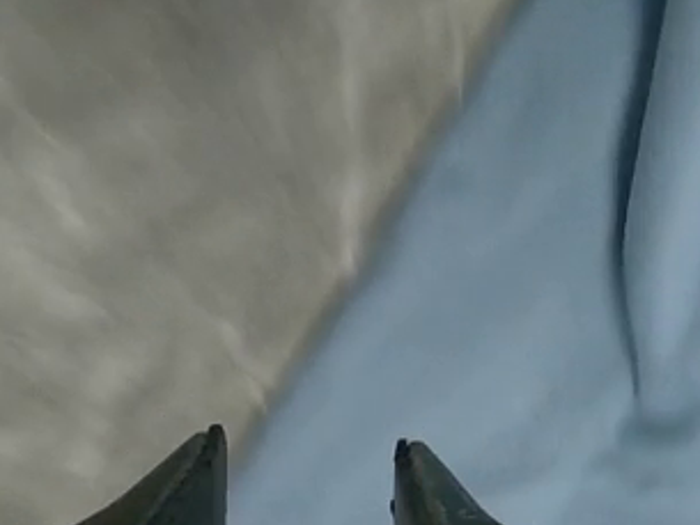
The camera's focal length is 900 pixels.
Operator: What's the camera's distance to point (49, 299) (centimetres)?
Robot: Roughly 20 cm.
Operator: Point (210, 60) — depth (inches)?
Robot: Roughly 7 in.
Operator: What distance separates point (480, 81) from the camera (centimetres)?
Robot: Roughly 22 cm.
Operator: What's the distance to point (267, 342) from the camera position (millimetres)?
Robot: Roughly 241 mm.
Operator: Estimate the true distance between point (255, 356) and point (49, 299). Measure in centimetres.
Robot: Roughly 6 cm.
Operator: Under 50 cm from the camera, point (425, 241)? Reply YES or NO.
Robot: YES.
